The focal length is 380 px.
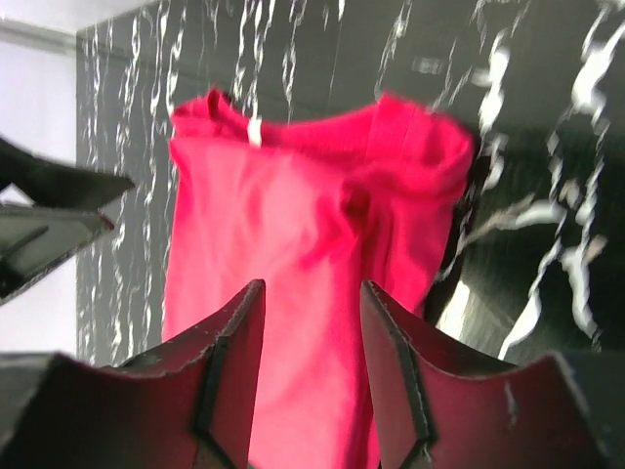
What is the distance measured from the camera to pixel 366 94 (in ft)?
0.65

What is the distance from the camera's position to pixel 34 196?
1.007 ft

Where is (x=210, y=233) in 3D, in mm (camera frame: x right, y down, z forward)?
(-75, -4, 272)

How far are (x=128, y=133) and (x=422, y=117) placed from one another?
406 mm

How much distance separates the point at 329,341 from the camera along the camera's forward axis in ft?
0.60

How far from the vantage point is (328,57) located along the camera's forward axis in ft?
0.71

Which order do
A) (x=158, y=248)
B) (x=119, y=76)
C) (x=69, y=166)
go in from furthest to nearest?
(x=119, y=76) → (x=158, y=248) → (x=69, y=166)

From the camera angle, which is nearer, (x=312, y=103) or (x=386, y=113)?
(x=386, y=113)

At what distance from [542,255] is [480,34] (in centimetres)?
9.2

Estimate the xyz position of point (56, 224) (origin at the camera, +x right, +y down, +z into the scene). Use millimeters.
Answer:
(-165, -9, 239)

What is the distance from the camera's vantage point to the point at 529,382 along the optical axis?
3.9cm

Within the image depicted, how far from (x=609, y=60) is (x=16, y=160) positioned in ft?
1.21

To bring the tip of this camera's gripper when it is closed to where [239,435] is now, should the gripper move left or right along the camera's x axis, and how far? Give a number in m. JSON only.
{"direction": "left", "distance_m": 0.018}

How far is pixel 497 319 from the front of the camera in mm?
158

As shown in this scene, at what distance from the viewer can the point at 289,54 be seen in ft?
0.79

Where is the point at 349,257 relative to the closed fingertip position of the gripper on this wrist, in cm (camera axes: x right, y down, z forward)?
(1.6, -1.1, 2.3)

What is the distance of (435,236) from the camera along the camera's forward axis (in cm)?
16.4

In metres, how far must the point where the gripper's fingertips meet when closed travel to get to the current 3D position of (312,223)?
0.04

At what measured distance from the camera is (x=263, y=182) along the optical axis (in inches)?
8.44

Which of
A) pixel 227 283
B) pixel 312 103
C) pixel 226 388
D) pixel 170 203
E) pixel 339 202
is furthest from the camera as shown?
pixel 170 203

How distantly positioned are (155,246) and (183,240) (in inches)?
5.17

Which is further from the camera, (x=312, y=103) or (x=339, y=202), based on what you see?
(x=312, y=103)

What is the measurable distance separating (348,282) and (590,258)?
0.305 feet

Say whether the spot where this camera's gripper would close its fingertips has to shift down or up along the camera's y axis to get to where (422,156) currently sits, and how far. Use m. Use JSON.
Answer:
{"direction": "up", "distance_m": 0.055}

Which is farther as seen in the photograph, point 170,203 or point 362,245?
point 170,203

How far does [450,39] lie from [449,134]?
0.04m

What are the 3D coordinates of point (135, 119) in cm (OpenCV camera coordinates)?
(-20.9, -13.7, 43.9)
